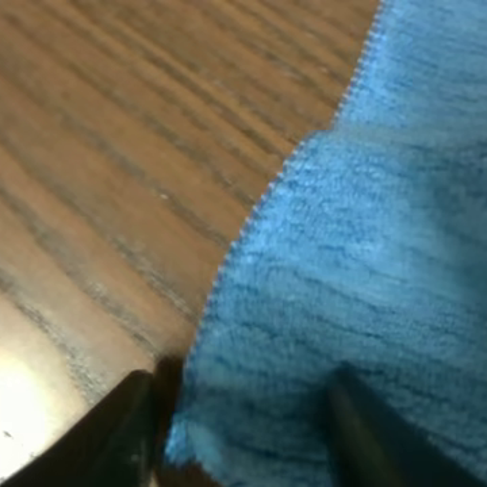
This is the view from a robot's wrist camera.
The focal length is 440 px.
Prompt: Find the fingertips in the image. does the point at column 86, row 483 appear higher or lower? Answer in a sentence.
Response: In the image, the point at column 86, row 483 appears lower than the fingertips.

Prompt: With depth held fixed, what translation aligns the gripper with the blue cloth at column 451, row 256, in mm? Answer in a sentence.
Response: Correction is 51 mm right and 25 mm up.

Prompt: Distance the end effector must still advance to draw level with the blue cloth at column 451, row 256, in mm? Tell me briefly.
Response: The blue cloth at column 451, row 256: 22 mm.

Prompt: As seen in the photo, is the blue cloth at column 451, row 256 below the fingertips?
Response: No.

